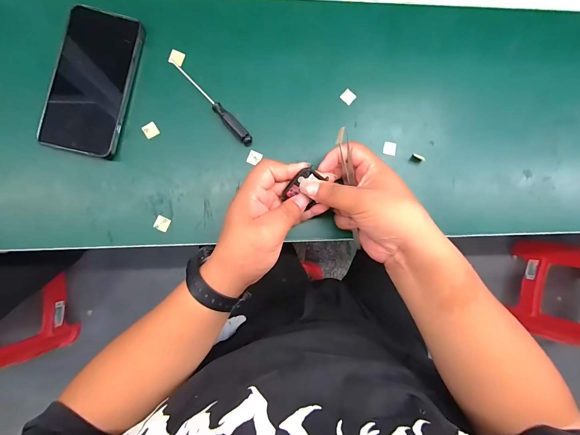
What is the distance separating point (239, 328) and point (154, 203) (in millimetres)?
254

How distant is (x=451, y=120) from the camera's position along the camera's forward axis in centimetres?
37.4

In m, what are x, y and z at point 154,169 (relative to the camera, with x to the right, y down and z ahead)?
(-0.158, -0.056, 0.338)

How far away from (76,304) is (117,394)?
889 mm

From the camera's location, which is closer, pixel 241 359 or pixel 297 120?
pixel 241 359

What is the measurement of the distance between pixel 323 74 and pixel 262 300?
0.366 meters

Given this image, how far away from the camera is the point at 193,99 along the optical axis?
1.098 ft

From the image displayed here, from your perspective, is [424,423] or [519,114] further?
[519,114]

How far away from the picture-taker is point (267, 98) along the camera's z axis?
359mm

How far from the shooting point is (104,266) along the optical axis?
39.08 inches

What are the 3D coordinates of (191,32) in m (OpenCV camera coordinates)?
(-0.118, -0.221, 0.347)

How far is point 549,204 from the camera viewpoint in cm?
38.5

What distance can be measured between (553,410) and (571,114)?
14.33 inches

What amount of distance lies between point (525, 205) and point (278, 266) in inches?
15.79

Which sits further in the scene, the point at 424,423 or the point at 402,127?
the point at 402,127

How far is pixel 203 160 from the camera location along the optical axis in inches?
13.44

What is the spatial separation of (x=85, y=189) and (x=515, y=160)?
0.531 metres

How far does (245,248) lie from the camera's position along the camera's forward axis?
0.885ft

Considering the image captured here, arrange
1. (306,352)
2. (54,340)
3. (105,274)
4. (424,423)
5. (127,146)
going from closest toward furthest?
(424,423) → (306,352) → (127,146) → (54,340) → (105,274)

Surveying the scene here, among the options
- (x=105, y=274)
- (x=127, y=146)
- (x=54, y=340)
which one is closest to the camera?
(x=127, y=146)

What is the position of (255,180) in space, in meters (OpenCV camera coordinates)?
(-0.034, -0.036, 0.279)

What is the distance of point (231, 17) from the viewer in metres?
0.351

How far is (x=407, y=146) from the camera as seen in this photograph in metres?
0.367
